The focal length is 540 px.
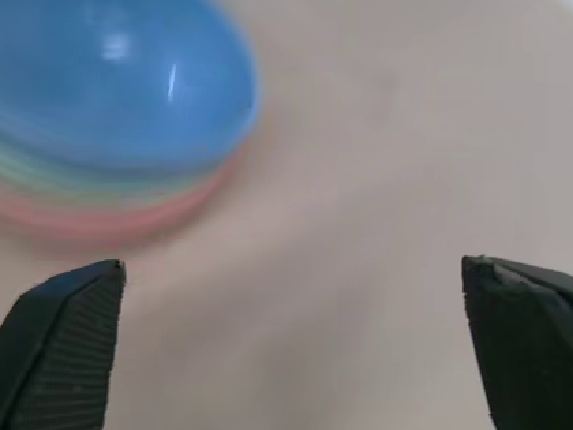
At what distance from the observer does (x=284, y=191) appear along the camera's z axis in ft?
0.929

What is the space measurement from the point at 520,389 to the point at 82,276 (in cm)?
6.8

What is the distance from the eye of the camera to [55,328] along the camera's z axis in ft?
0.221

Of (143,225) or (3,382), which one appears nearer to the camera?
(3,382)

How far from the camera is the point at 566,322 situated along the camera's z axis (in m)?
0.072

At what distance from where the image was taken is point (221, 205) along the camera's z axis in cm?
25.9

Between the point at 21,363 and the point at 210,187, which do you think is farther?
the point at 210,187

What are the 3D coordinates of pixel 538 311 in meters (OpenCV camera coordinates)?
(0.034, 0.013, 0.076)

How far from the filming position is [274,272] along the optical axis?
9.83 inches

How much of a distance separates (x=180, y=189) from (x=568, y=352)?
167mm

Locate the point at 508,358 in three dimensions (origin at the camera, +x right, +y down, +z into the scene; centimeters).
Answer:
(3.3, 2.2, 8.4)

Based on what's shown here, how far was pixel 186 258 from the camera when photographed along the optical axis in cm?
23.1

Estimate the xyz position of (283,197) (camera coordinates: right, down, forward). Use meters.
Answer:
(-0.002, -0.009, 0.280)

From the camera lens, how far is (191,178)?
0.216 meters

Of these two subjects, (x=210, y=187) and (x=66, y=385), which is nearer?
(x=66, y=385)

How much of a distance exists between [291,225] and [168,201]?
7.5cm

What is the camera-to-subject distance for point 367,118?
0.356 m

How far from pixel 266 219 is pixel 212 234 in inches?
1.27

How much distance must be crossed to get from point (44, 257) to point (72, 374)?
0.142 metres

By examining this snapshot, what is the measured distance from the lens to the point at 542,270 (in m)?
0.085

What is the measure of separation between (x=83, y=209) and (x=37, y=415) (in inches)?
5.40
